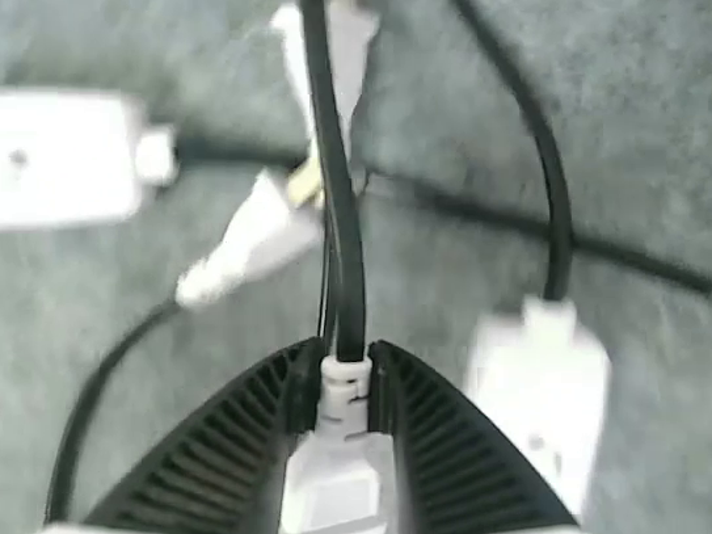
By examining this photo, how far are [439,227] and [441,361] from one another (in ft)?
0.12

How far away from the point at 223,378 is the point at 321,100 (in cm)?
8.2

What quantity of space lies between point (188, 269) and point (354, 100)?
0.06m

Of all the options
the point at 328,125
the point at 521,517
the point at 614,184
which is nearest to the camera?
the point at 521,517

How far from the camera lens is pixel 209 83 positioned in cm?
15.0

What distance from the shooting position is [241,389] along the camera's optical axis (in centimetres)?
11.0

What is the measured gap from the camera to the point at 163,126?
153 mm

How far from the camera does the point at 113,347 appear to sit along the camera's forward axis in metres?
0.17

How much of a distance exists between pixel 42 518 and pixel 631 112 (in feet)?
0.65

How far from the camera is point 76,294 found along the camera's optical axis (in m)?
0.16

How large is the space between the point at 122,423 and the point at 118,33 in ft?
0.34

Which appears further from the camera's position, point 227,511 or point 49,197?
point 49,197

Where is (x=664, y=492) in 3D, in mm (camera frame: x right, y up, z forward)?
(82, -60, 155)

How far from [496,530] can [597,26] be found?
11.5 cm

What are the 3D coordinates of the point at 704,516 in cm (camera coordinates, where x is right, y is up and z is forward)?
(9.4, -6.7, 15.5)

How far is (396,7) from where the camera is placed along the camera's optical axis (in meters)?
0.14

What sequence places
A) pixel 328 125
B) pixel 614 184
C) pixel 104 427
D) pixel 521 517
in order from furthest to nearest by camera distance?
pixel 104 427, pixel 614 184, pixel 328 125, pixel 521 517

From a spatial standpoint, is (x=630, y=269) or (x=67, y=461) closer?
(x=630, y=269)

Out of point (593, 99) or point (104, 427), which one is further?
point (104, 427)

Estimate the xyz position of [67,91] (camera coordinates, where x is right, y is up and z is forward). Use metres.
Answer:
(-0.073, 0.045, 0.155)

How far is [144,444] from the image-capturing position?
0.558 ft

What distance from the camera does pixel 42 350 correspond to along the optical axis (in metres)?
0.17

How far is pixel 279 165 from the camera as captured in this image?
0.15 metres
